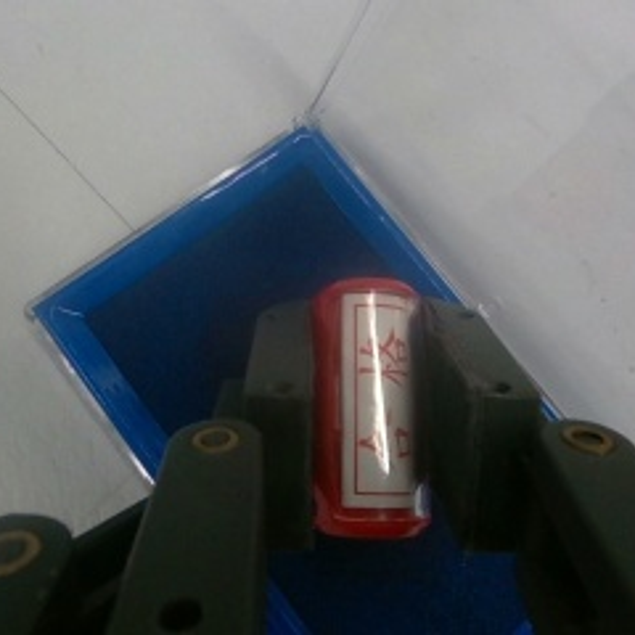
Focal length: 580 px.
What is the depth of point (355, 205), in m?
0.144
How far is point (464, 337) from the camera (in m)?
0.088
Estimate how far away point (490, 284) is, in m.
0.160
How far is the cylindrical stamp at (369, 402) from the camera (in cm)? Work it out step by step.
Physical size ≈ 4.0 cm
Edge pixels: (368, 278), (372, 535)
Apparent size = √((372 − 368)² + (535 − 278)²) = 257 px
Distance from the camera = focal length × physical size / apparent size = 580 × 4.0 / 257 = 9.0 cm
